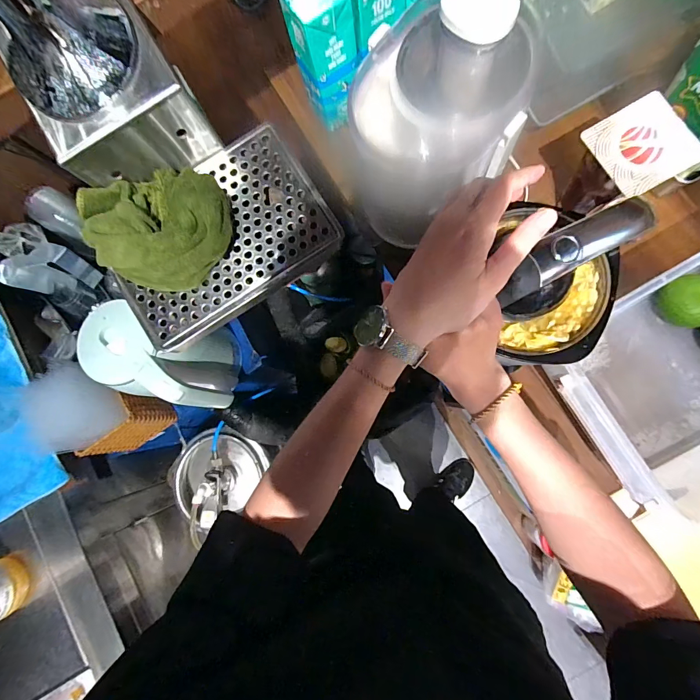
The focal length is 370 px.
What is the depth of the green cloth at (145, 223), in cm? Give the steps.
Endpoints: (82, 230), (234, 230)
True size ~ 15.5 cm
Apparent size = 234 - 82 = 152 px
Distance = focal length * true size / apparent size = 370 * 15.5 / 152 = 37.7 cm
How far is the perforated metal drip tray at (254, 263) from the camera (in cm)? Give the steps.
Endpoints: (124, 297), (312, 180)
True size ~ 24.2 cm
Apparent size = sqrt((312 - 124)**2 + (297 - 180)**2) = 221 px
Distance = focal length * true size / apparent size = 370 * 24.2 / 221 = 40.5 cm
